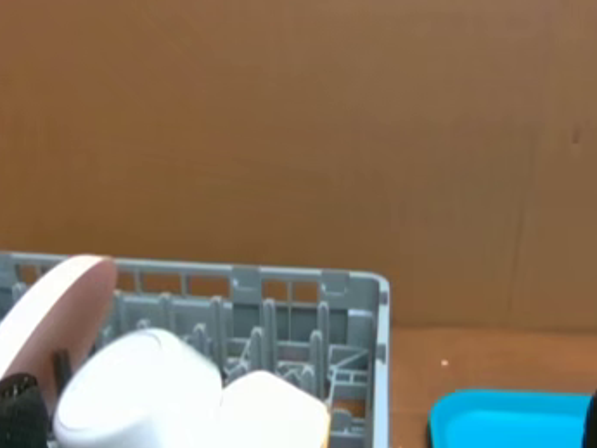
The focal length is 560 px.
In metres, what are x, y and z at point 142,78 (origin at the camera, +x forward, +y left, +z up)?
(0.620, 0.171, 0.160)

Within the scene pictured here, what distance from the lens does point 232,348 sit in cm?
61.7

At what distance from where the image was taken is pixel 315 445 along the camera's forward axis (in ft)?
1.143

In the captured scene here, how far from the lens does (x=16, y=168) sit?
68.4cm

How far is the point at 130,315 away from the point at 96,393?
9.48 inches

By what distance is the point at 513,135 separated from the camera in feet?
1.944

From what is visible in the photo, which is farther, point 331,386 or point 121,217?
point 121,217

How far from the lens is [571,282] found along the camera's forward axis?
64.6 centimetres

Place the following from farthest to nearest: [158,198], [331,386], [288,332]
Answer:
[158,198] > [288,332] > [331,386]

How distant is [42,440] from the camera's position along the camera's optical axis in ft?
0.322

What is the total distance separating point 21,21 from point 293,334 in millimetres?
454

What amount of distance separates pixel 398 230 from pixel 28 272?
42.2 cm

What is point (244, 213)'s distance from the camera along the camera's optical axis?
26.04 inches

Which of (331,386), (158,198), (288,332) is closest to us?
(331,386)

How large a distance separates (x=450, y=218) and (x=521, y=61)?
0.184 metres

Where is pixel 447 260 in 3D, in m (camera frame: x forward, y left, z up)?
(0.653, -0.174, -0.042)

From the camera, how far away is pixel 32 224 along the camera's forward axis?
707mm

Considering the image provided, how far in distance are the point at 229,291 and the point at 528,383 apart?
0.326 metres

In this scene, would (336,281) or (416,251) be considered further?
(416,251)

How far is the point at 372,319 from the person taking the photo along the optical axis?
22.63 inches

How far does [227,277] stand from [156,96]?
0.216 meters

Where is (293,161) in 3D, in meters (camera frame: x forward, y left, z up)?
(0.631, 0.005, 0.070)

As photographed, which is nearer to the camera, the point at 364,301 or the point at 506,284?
the point at 364,301
